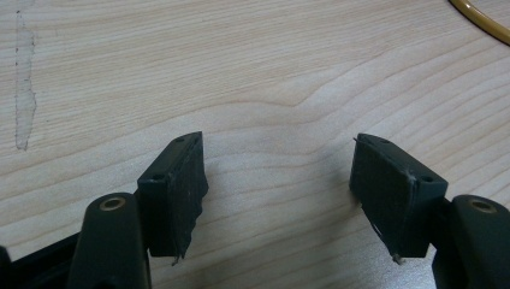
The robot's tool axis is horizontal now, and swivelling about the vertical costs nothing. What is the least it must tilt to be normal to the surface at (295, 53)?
roughly 90 degrees
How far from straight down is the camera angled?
roughly 24 degrees
